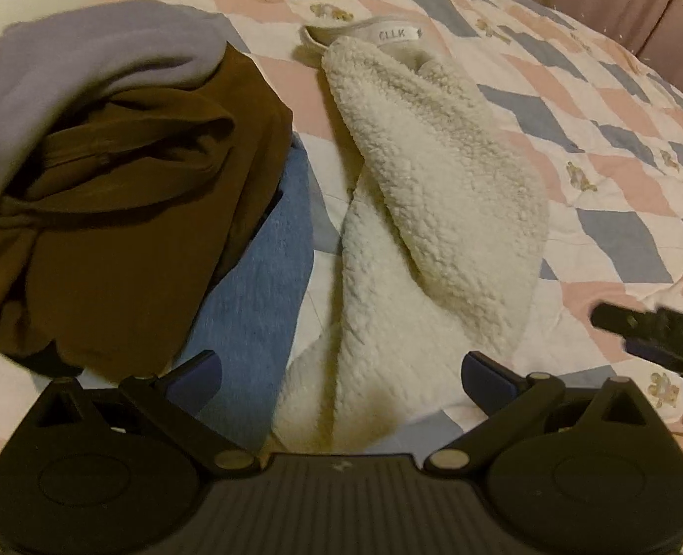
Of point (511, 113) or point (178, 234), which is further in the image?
point (511, 113)

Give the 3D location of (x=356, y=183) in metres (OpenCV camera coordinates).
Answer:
(0.016, -0.099, 0.373)

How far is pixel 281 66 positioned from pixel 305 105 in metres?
0.072

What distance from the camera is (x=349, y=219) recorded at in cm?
35.0

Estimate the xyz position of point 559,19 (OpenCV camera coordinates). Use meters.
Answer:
(0.585, -0.681, 0.657)

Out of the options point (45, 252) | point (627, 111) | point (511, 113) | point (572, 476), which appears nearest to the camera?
point (572, 476)

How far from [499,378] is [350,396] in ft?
0.481

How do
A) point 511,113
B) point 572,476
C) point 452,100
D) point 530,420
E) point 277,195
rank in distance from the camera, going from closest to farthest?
point 572,476
point 530,420
point 277,195
point 452,100
point 511,113

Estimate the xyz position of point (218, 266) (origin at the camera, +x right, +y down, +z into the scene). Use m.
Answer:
(-0.091, -0.008, 0.260)

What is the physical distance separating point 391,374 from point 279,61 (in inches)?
15.08

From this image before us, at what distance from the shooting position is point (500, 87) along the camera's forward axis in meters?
0.492

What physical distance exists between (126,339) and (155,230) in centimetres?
7.3

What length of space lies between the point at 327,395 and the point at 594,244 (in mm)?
402

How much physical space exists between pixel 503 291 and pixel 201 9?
56.1 cm

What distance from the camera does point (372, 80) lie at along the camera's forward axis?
1.113 feet

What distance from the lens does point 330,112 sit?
0.384 meters

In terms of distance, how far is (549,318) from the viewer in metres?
0.365

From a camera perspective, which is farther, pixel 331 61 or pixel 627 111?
pixel 627 111

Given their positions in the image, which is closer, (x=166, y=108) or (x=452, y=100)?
(x=166, y=108)

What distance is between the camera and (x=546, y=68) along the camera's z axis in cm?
54.3

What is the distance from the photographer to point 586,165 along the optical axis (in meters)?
0.460

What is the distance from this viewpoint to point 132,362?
20.8 cm

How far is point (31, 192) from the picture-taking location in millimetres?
156
